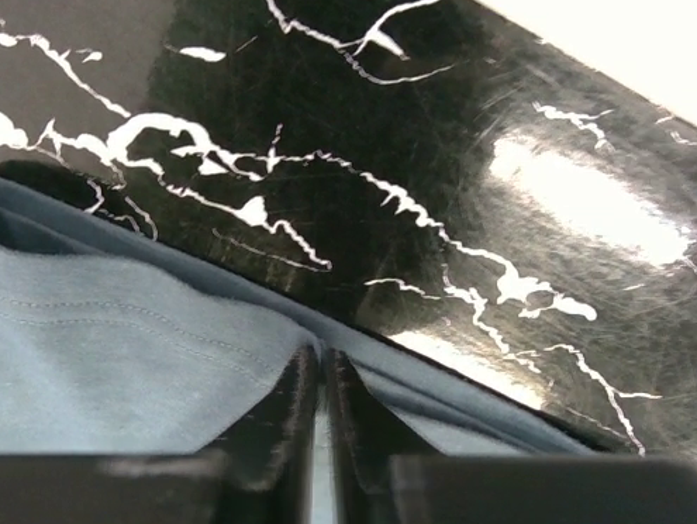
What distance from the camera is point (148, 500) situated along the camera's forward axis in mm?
40

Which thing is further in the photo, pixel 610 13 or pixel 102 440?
pixel 102 440

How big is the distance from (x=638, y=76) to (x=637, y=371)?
2.96 inches

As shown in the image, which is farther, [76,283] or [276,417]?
[76,283]

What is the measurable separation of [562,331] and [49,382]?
0.508 ft

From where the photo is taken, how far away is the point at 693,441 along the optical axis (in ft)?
0.506

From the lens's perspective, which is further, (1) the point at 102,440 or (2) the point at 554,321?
(1) the point at 102,440

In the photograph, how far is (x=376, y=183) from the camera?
13.6 cm

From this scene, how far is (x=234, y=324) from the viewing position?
0.152 m

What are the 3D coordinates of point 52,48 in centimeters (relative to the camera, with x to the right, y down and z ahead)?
(-7.2, -5.2, 13.3)

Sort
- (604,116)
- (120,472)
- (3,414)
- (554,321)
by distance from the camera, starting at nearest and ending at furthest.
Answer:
(120,472)
(604,116)
(554,321)
(3,414)

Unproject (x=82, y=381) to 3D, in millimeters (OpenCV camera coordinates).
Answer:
(-84, 38, 169)

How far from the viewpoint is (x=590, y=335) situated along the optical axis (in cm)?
14.5

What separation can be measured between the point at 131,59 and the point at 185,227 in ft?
0.140

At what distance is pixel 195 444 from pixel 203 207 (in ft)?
0.250

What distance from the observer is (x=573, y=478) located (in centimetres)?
3.3

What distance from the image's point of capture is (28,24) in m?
0.131

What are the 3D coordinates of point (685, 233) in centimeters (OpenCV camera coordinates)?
(7.9, -0.7, 13.2)

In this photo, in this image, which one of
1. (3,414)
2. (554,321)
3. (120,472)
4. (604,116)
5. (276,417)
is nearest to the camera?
(120,472)

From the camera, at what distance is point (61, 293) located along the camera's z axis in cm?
14.9

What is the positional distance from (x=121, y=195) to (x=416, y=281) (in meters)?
0.082

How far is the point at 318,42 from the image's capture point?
0.125 meters

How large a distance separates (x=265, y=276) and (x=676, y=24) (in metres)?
0.109
